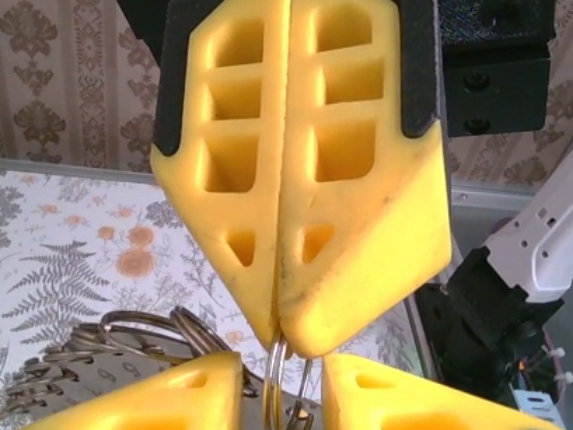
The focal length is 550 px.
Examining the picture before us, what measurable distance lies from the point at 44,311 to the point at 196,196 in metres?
0.514

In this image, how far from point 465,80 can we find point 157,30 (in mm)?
79

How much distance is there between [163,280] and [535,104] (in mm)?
509

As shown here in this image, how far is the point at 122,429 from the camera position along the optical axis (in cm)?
7.2

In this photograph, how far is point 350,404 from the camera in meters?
0.074

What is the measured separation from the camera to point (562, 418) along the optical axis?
22.15 inches

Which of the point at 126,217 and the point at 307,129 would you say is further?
the point at 126,217

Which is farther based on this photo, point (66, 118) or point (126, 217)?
point (66, 118)

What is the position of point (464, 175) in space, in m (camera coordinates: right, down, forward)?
(0.268, -0.060, 0.828)

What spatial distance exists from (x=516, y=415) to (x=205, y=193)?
5.5 cm

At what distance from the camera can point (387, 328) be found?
0.606 metres

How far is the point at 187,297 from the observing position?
58.6 cm

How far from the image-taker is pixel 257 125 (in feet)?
0.300

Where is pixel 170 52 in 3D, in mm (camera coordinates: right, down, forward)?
(-23, -31, 103)

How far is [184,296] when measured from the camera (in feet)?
1.927

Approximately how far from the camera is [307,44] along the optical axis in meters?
0.094

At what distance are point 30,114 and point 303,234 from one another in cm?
72.9

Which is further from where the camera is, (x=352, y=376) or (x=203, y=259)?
(x=203, y=259)

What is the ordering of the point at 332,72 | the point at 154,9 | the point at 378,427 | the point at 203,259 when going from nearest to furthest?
the point at 378,427, the point at 332,72, the point at 154,9, the point at 203,259

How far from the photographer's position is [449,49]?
134mm

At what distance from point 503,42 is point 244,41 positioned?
67 millimetres

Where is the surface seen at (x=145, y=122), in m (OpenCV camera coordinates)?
(-0.192, -0.125, 0.729)

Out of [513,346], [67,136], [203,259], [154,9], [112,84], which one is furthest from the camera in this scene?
[67,136]
